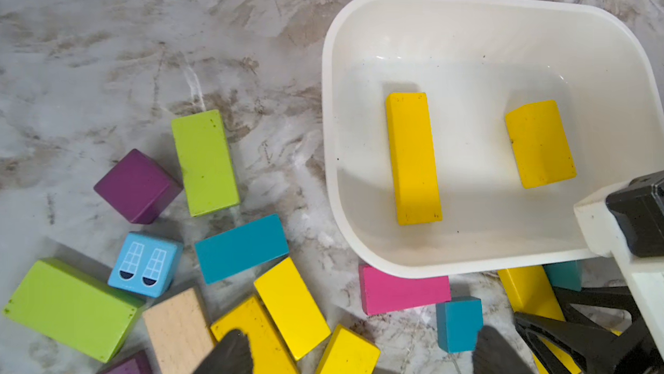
1. quick check: the small teal cube at [145, 267] left or right of the tool tip
left
2. Where does the short yellow block at [288, 301] sit laterally compared with the fingertips in metres?
left by 0.044
3. if the hand moves 0.2 m straight ahead, does it still fall short of the small teal cube at [145, 267]
No.
